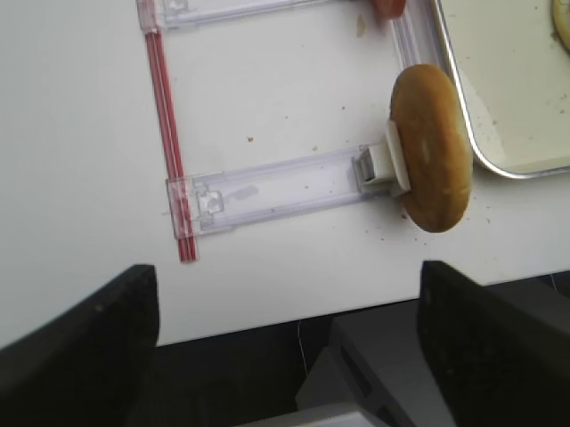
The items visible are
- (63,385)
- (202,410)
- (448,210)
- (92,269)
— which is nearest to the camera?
(63,385)

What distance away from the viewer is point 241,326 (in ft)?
0.896

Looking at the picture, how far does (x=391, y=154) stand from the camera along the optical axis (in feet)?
0.779

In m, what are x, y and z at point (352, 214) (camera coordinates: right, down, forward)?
(0.043, 0.014, 0.282)

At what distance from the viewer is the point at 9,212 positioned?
0.281 meters

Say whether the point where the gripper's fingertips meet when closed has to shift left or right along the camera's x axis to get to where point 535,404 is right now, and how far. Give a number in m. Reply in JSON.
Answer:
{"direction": "right", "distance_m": 0.038}

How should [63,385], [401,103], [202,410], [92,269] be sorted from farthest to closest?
1. [202,410]
2. [92,269]
3. [401,103]
4. [63,385]

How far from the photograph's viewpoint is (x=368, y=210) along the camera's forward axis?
11.13 inches

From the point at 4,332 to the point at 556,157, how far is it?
0.367m

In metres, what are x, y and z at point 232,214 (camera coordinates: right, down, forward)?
(-0.034, 0.014, 0.281)

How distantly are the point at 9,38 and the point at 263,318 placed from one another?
9.86 inches

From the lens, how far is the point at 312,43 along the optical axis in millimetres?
296

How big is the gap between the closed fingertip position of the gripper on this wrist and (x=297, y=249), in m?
0.159

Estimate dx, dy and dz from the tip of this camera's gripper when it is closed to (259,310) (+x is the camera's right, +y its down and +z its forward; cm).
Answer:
(-1.8, 4.6, 15.4)

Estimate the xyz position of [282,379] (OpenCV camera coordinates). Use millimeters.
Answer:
(-6, 374, 877)

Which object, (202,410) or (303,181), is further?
(202,410)

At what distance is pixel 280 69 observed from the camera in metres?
0.294

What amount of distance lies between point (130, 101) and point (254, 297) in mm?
152

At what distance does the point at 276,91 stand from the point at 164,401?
776mm

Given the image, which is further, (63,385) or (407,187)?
(407,187)

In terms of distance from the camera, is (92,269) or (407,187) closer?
(407,187)

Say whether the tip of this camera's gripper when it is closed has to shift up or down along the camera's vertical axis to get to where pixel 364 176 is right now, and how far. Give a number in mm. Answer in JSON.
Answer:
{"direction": "up", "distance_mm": 38}

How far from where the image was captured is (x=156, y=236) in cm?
28.0

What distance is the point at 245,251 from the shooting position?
0.279 meters

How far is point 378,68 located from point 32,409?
276 mm

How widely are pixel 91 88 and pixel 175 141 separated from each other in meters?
0.067

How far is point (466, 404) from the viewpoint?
95mm
